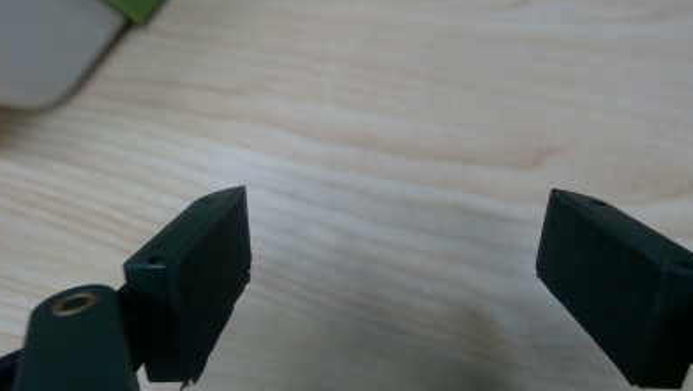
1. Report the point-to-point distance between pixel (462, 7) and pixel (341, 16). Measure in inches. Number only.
2.5
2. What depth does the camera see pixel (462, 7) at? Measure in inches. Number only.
7.7
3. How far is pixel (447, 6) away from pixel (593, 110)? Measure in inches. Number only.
3.6
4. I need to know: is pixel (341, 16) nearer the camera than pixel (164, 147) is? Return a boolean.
false
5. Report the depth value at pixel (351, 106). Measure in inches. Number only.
6.5
